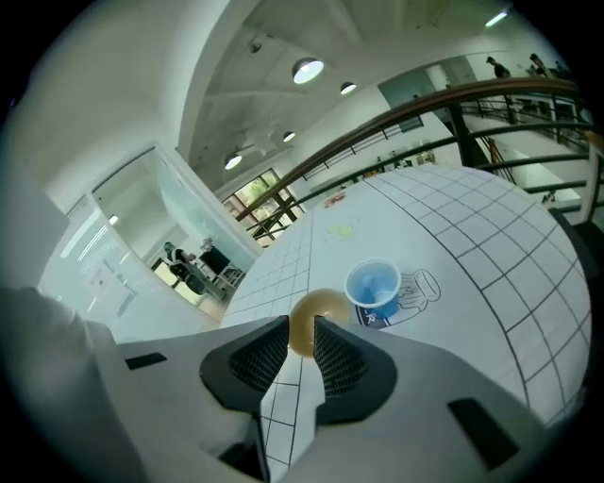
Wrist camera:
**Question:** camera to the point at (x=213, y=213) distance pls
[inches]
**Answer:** 58.6

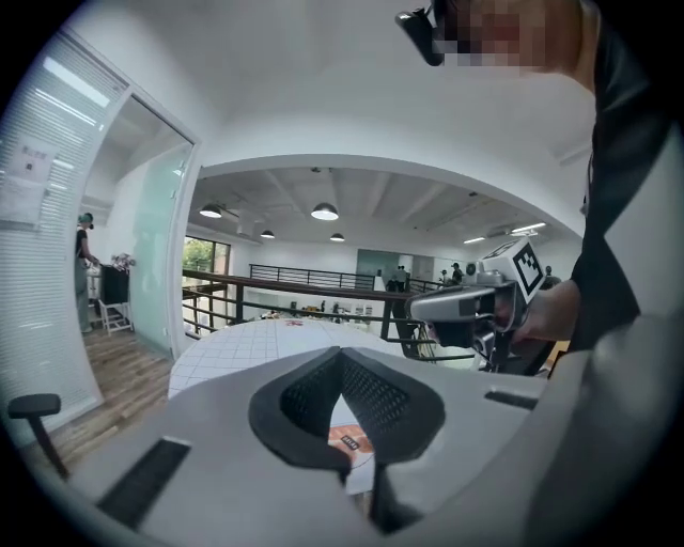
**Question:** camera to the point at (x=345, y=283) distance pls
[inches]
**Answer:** 240.2

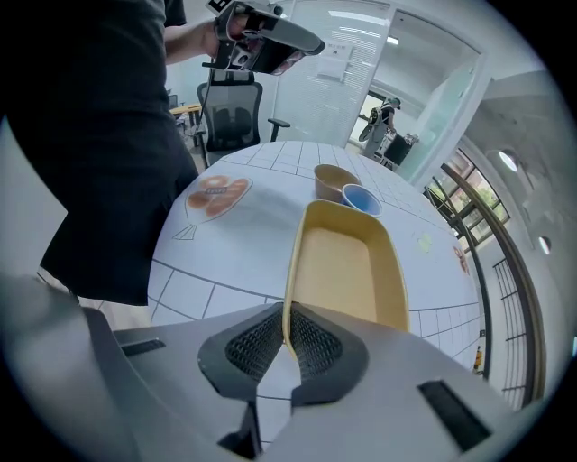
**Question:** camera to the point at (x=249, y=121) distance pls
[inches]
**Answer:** 36.1

